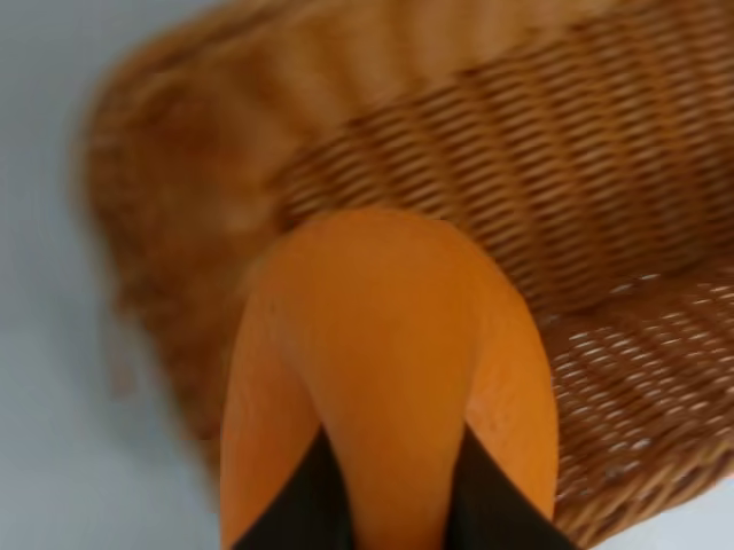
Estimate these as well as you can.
<question>Range to the spot at (387, 87)? Answer in a sentence.</question>
<answer>The spot at (387, 87) has a depth from the camera of 27.0 cm.</answer>
<question>What distance separates the spot at (17, 438) from the camera? Answer in a sentence.</question>
<answer>The estimated depth of the spot at (17, 438) from the camera is 28.9 cm.</answer>
<question>What distance is there between the spot at (387, 87) and the spot at (697, 179)? Answer in a sentence.</question>
<answer>The distance of the spot at (387, 87) from the spot at (697, 179) is about 13.7 cm.</answer>
<question>Give me the depth of the spot at (67, 166). Answer in a sentence.</question>
<answer>The depth of the spot at (67, 166) is 27.4 cm.</answer>
